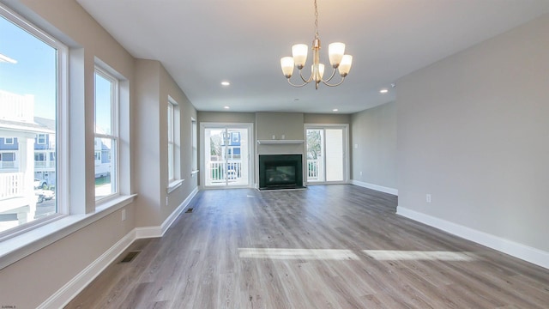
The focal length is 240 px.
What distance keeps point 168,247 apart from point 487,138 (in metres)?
4.08

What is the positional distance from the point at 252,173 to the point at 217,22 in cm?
553

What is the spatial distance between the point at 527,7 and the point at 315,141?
608 cm

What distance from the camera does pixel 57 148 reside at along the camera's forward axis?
2014mm

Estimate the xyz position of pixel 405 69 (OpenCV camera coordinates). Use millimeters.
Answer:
(2047, -1336, 3715)

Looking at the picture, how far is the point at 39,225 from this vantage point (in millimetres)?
1785

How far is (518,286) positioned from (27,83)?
4.20m

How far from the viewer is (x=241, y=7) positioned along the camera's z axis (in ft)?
6.82

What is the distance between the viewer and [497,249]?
2.75 meters

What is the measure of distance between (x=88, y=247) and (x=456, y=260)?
11.9ft

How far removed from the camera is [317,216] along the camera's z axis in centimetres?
422

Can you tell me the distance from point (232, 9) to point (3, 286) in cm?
247

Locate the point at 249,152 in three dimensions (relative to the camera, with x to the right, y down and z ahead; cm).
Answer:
(-80, -7, 755)

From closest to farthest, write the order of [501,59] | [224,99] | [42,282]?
[42,282]
[501,59]
[224,99]

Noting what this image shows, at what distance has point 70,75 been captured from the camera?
2.11 meters

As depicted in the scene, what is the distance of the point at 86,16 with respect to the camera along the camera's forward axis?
216 centimetres

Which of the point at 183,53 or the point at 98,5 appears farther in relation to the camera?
the point at 183,53

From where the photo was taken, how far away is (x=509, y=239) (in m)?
2.66

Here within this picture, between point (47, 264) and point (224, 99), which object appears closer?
point (47, 264)

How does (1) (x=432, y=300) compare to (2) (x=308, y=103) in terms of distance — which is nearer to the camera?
(1) (x=432, y=300)

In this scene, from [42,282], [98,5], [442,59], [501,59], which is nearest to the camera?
[42,282]

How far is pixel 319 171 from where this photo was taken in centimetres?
817

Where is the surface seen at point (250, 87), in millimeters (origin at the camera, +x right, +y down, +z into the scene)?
(-473, -1304, 4598)
